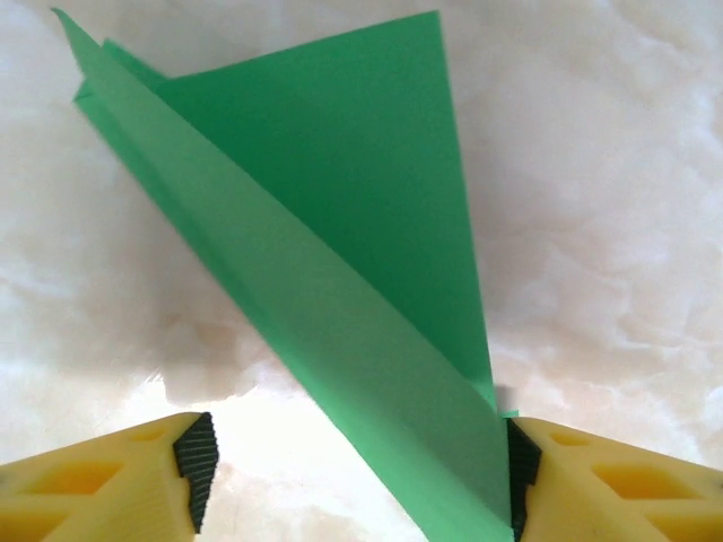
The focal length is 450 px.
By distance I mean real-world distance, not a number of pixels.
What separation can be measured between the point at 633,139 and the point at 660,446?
0.299 feet

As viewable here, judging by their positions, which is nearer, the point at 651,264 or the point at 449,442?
the point at 449,442

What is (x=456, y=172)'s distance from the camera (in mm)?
105

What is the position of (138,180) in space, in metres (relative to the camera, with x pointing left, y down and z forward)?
(0.048, -0.021, 0.099)

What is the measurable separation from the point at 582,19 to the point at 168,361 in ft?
0.418

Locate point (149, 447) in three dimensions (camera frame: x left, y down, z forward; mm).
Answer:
(34, 29, 74)

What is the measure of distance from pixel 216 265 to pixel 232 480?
5.9 centimetres

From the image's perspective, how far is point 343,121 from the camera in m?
0.097

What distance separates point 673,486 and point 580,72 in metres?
0.088

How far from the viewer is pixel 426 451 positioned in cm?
9.9

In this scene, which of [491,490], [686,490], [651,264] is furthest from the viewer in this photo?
[651,264]

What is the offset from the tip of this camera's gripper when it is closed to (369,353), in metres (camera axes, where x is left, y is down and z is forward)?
(-0.003, -0.017, 0.004)

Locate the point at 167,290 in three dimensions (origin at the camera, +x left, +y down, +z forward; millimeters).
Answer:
(44, 4, 106)

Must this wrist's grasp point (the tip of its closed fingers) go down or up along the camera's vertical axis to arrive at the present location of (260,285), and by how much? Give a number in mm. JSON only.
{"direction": "up", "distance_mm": 32}

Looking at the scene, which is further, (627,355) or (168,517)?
(627,355)

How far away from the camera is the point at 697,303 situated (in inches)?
4.80

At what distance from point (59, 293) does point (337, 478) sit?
8.5 centimetres

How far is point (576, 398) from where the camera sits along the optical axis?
4.92 inches

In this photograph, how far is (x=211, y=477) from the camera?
0.310 ft

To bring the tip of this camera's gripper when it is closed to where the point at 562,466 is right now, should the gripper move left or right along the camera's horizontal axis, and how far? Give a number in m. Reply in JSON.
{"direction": "right", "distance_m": 0.032}

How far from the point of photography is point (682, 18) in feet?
0.340

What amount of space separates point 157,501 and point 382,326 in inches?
2.11

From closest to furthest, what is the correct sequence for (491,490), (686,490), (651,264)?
(686,490), (491,490), (651,264)

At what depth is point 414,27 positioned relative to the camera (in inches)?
3.84

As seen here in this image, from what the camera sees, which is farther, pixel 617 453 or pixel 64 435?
pixel 64 435

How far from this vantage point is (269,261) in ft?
0.310

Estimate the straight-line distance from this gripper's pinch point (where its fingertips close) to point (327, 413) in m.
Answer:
0.025
